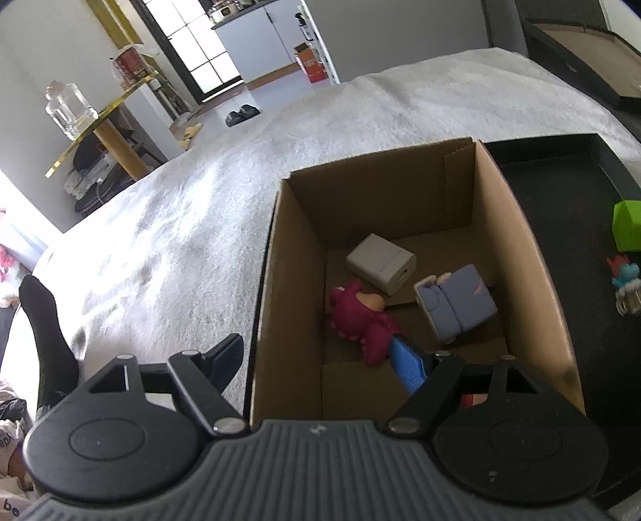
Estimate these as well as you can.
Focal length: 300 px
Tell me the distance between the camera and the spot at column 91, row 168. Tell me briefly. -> Close to 120 centimeters.
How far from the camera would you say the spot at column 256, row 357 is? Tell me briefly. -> It's about 14 centimeters away.
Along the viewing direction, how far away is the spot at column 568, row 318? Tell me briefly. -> It's about 16 centimeters away.
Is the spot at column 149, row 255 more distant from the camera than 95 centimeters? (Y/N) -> N
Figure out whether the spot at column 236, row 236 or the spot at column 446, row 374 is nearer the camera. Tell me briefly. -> The spot at column 446, row 374 sits closer.
